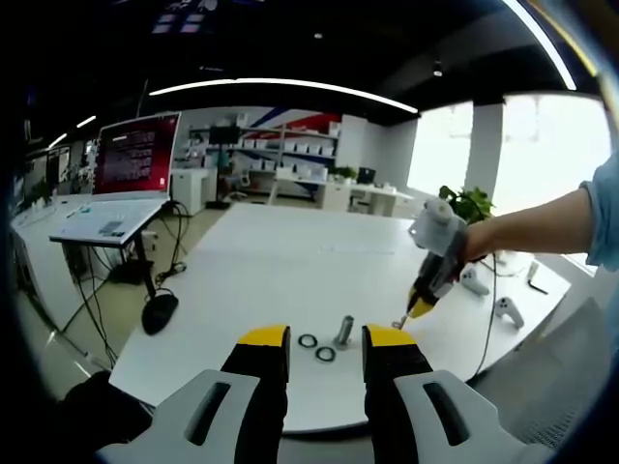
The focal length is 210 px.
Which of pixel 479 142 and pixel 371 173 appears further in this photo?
pixel 371 173

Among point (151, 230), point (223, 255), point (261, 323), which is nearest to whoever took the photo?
point (261, 323)

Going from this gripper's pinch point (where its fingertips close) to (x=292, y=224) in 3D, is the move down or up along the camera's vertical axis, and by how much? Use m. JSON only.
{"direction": "up", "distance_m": 0.101}

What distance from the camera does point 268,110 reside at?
4.547 meters

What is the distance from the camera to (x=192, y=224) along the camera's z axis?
2863 millimetres

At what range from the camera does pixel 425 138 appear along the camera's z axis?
345.3 centimetres

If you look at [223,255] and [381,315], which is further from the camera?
[223,255]

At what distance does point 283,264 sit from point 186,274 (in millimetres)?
289

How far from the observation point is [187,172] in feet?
9.203

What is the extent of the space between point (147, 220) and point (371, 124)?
5902 millimetres

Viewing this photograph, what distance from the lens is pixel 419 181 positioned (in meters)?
3.627

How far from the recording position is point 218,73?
2.815m

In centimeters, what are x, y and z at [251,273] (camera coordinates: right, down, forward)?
(-18.7, 10.1, 52.5)

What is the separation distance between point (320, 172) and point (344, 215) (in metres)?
2.283

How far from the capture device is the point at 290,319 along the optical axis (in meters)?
0.391

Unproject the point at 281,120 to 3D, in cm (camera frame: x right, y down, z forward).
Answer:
(-103.0, -301.9, 470.1)

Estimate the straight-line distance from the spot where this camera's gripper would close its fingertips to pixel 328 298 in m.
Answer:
0.368

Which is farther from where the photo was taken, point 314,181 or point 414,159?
point 414,159

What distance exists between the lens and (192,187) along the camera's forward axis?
2945 millimetres

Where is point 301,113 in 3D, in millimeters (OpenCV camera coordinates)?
(-529, -3226, 4723)

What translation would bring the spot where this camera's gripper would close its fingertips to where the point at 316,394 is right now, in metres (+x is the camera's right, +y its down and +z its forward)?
(-0.004, 0.187, 0.114)

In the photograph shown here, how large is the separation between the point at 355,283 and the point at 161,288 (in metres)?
0.518

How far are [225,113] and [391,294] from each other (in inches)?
227.48

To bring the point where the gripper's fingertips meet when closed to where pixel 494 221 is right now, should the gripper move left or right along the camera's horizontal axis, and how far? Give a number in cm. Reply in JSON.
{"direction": "right", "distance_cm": 28.1}

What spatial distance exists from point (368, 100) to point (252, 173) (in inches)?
136.03

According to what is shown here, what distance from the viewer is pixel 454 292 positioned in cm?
54.8

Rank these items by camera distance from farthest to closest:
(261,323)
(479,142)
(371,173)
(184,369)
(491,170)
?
(371,173), (479,142), (491,170), (261,323), (184,369)
